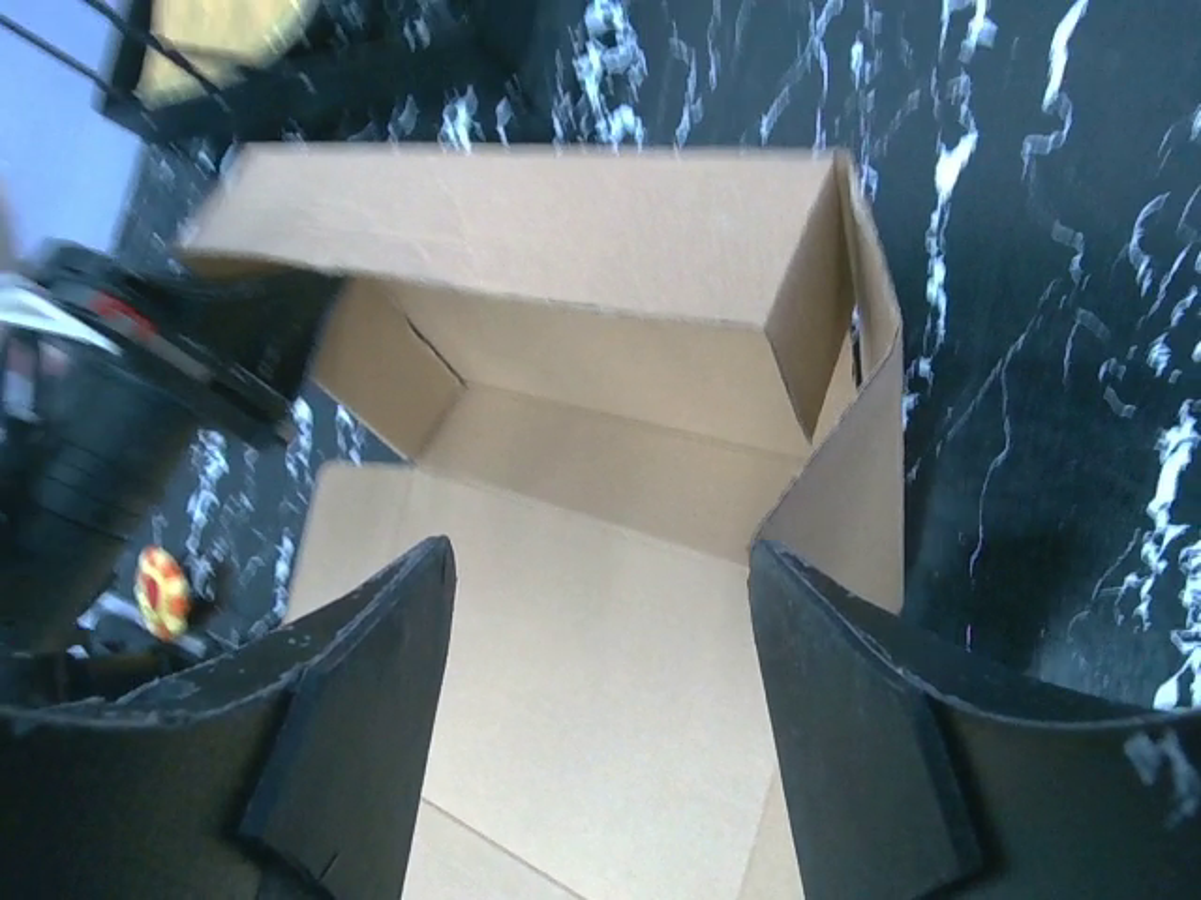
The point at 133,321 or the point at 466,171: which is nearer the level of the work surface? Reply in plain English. It's the point at 466,171.
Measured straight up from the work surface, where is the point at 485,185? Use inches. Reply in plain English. It's 6.9 in up.
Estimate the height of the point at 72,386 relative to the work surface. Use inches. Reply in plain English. It's 8.5 in up.
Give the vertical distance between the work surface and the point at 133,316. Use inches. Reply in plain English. Its height is 8.2 in.
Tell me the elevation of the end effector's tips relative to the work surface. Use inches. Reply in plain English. The tips are 8.6 in up.
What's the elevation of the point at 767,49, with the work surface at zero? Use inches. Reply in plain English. Its height is 0.0 in.
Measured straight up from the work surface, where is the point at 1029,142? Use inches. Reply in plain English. Its height is 0.0 in.
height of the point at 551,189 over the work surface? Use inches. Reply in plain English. Its height is 6.9 in.
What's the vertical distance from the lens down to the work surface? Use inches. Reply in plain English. The camera is at 13.8 in.
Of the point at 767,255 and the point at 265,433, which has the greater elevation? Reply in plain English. It's the point at 767,255.
